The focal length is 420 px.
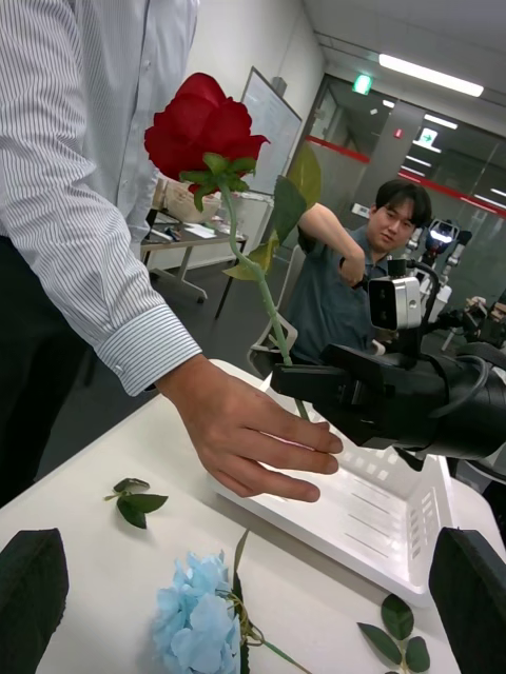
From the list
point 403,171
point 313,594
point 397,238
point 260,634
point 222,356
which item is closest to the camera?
point 260,634

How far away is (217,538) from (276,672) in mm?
170

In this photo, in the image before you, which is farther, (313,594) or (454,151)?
(454,151)

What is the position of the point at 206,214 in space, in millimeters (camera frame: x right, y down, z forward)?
(-303, -837, 2804)

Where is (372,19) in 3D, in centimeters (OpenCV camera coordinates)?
(111.9, -292.8, 375.3)

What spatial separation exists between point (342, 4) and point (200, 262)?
8.837 feet

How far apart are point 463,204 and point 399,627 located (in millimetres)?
5770

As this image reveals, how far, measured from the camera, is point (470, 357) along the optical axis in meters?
0.358

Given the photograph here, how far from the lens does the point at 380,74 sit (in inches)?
196.83

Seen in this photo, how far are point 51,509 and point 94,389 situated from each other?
1.630 meters

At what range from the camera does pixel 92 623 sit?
41.9 cm

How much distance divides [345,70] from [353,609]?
621.5 centimetres

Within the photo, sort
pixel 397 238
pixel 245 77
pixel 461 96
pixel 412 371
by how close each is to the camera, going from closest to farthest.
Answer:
1. pixel 412 371
2. pixel 397 238
3. pixel 245 77
4. pixel 461 96

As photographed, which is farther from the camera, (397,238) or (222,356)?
(222,356)

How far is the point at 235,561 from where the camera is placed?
50.3cm

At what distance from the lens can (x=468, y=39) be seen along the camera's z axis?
11.303 ft

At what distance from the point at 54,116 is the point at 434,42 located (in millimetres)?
4514

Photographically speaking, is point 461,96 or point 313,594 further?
point 461,96

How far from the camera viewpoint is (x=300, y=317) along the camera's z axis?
160.4 centimetres

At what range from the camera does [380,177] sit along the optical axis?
5485 mm

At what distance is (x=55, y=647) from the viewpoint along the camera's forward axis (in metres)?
0.391

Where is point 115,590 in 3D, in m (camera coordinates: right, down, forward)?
(-0.151, 0.283, 0.457)

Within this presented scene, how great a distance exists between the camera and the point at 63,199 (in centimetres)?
41.0
